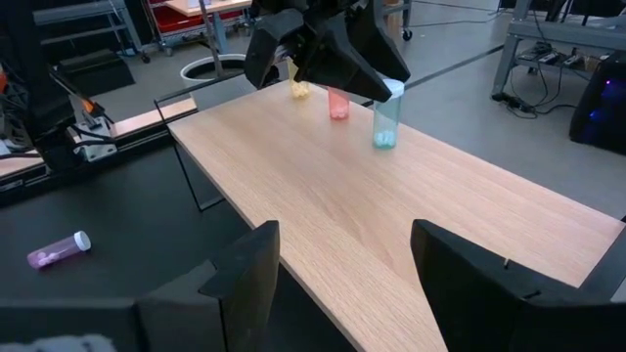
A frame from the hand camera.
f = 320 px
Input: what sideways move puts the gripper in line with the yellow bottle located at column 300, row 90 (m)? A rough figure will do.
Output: 0.03 m left.
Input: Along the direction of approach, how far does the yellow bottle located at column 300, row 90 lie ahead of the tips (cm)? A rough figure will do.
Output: 33 cm.
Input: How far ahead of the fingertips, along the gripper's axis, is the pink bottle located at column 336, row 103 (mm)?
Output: 263 mm.
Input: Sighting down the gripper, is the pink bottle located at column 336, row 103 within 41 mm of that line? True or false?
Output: True.
